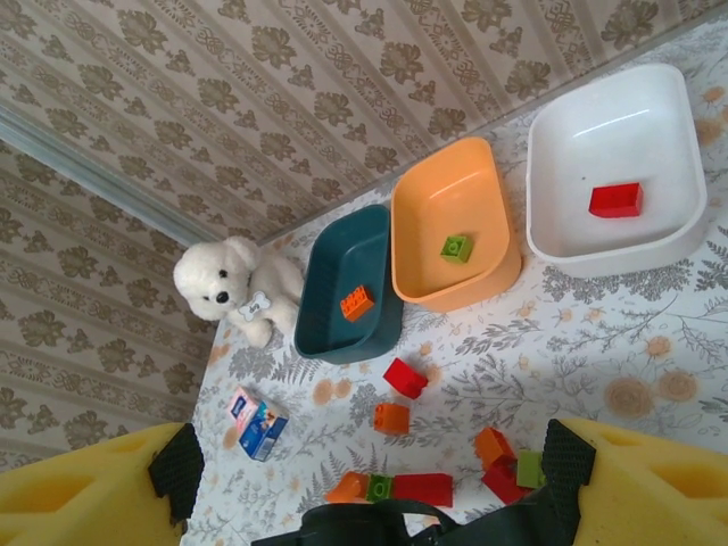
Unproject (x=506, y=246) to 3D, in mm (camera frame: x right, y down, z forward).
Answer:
(155, -29, 495)

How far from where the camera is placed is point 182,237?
102.8 centimetres

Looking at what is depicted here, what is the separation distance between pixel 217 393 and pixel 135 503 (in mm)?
840

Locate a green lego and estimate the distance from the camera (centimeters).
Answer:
[457,247], 59.6 centimeters

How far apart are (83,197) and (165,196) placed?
0.508 ft

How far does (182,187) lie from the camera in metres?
0.942

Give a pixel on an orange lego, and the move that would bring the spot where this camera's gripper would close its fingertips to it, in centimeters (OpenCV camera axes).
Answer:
[356, 302], offset (-1.8, 0.9, 58.5)

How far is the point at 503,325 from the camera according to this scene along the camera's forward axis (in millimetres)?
526

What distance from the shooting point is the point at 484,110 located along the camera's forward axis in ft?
2.382

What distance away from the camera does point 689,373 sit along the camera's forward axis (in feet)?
1.263

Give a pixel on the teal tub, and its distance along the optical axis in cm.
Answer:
(336, 256), 77.0 cm

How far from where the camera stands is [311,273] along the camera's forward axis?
723 mm

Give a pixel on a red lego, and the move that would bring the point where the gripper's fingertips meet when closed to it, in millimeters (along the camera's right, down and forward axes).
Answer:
(615, 200), offset (269, -114, 386)

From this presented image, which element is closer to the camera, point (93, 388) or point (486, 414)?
point (486, 414)

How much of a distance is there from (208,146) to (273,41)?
0.266 m

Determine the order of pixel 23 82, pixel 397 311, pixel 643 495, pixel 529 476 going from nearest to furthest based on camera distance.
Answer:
pixel 643 495, pixel 529 476, pixel 397 311, pixel 23 82

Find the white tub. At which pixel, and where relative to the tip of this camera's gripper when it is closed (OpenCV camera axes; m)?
(603, 131), offset (0.298, -0.214, 0.464)

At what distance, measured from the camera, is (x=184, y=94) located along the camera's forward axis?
0.750 metres

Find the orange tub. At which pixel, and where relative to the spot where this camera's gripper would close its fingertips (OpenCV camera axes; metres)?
(444, 199), offset (0.118, -0.149, 0.597)

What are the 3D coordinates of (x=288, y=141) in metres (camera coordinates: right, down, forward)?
(-0.146, -0.241, 0.817)

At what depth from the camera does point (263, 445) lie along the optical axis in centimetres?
66.5

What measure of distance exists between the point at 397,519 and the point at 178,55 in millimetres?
724

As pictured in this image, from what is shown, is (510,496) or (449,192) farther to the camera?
(449,192)
